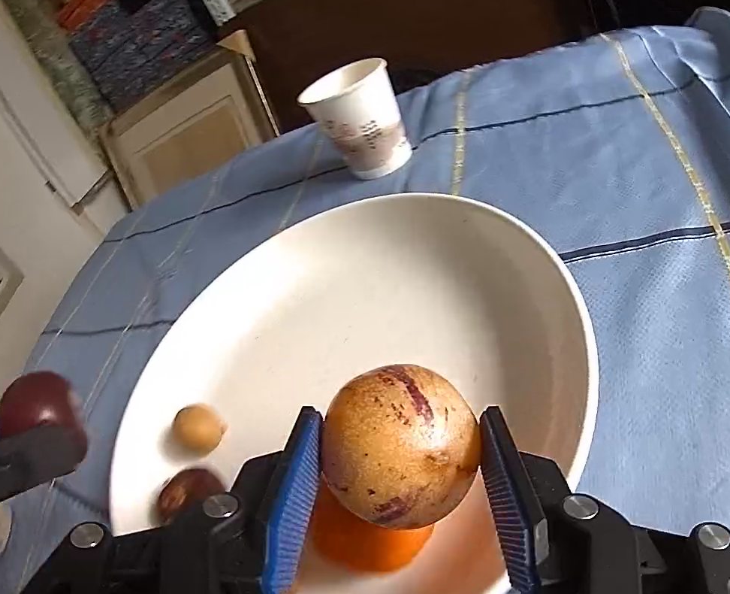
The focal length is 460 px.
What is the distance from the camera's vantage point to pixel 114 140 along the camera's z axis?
1349 mm

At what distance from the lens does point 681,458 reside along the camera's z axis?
138mm

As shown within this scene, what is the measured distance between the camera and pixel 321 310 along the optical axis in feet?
0.91

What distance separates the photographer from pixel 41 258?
120.4cm

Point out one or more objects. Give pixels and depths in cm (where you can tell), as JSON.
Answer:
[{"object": "dark fruit", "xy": [186, 493]}, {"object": "small tan fruit", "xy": [199, 427], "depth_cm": 22.8}, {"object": "white plate", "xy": [400, 271], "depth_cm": 26.6}]

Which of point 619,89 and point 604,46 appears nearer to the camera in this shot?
point 619,89

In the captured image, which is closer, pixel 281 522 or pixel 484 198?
pixel 281 522

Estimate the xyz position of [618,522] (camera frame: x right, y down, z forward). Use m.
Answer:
(0.046, 0.042, 0.069)

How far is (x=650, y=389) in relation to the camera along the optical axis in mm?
163

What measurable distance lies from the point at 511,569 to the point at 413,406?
0.153ft

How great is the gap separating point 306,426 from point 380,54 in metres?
1.16

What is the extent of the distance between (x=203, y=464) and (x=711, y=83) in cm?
43.9

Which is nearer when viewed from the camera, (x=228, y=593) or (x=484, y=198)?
(x=228, y=593)

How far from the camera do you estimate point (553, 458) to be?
13.9 cm

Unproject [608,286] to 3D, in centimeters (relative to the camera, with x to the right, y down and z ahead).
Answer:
(11.9, -0.5, 20.5)

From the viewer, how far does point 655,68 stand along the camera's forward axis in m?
0.31

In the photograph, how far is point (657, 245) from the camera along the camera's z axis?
20.5 centimetres

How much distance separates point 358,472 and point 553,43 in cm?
115.0
